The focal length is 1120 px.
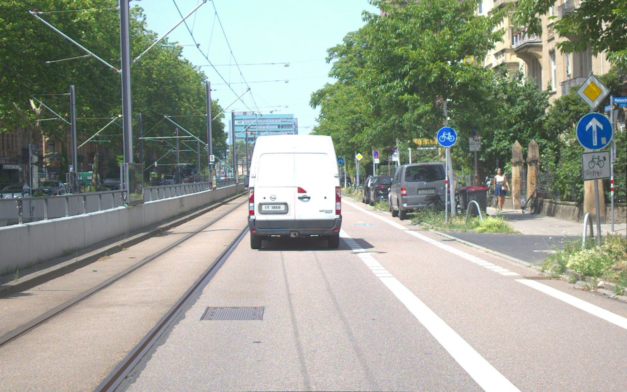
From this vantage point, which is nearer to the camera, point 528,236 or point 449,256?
point 449,256

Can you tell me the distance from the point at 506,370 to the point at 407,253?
1419cm

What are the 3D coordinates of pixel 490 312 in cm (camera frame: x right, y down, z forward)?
(206, 138, 1288)

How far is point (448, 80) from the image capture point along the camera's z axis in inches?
1372

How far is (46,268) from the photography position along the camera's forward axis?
1842 centimetres

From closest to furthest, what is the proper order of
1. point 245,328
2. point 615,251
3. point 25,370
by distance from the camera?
point 25,370 < point 245,328 < point 615,251

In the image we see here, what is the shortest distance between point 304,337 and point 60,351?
91.7 inches

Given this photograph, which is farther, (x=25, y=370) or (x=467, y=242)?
(x=467, y=242)

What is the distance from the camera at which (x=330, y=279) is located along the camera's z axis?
17.1m

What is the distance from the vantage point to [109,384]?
8.37 meters

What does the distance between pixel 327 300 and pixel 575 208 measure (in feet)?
71.8

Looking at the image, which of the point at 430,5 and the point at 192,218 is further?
the point at 192,218

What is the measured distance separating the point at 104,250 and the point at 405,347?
44.1 feet

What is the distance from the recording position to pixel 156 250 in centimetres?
2461

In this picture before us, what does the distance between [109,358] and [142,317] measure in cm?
289

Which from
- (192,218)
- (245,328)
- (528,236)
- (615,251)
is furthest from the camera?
(192,218)

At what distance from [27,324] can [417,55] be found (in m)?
23.1

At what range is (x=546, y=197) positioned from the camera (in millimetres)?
37739

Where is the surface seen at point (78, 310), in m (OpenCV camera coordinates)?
(-2.77, 1.40, 13.33)

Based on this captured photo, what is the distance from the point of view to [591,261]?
16019mm

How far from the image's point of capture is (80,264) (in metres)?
19.8

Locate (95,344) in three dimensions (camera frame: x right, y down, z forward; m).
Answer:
(-2.00, 1.40, 10.33)

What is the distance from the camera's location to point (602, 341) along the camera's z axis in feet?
34.8
